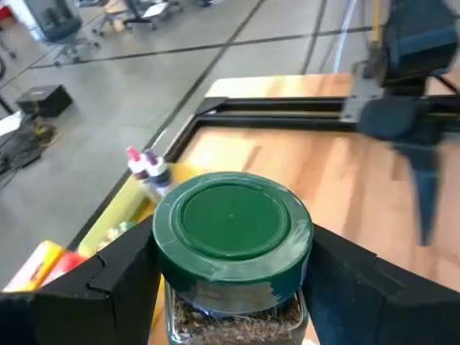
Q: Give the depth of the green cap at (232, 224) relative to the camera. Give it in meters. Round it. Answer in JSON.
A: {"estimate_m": 0.09}
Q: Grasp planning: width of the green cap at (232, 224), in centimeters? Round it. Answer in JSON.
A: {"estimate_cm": 4}
